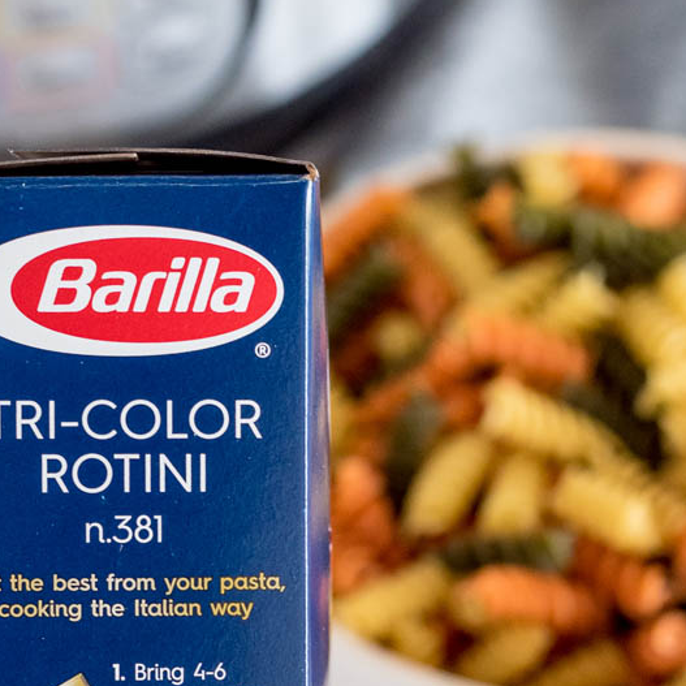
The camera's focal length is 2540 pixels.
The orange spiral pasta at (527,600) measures 11 millimetres across.
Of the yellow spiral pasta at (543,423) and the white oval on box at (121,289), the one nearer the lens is the white oval on box.
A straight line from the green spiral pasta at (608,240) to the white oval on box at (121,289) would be 273 millimetres long.
